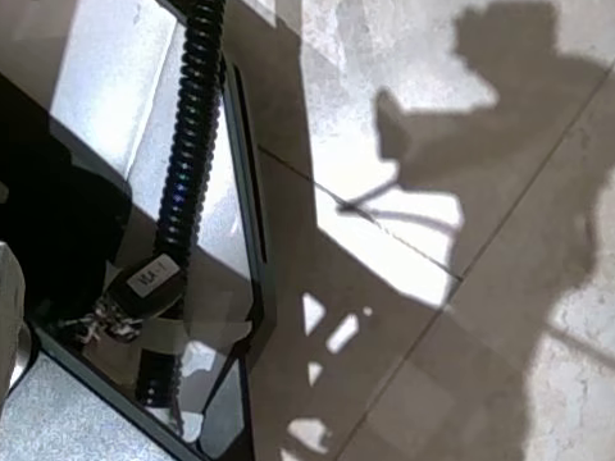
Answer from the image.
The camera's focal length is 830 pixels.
Along the viewing direction, how far away is the point at (545, 287)? Answer in a sentence.
The camera sees the point at (545, 287) at a depth of 716 mm.
need distance the point at (277, 44) to the point at (575, 324)
Answer in a sentence.
distance from the point at (277, 44) to the point at (575, 324) is roughly 347 mm
Measure how far the point at (95, 178) and the point at (545, 287) are from each other. Answer in a sentence.
The distance separating the point at (95, 178) and the point at (545, 287) is roughly 404 mm.
Find the real distance, not the image one, between the point at (450, 444) and the point at (178, 258). Answer in a sentence.
As the crow flies, the point at (450, 444) to the point at (178, 258) is 387 mm.
What's the distance from my viewpoint to the point at (569, 457)? Answer in a sentence.
In this image, the depth of the point at (569, 457) is roughly 734 mm.
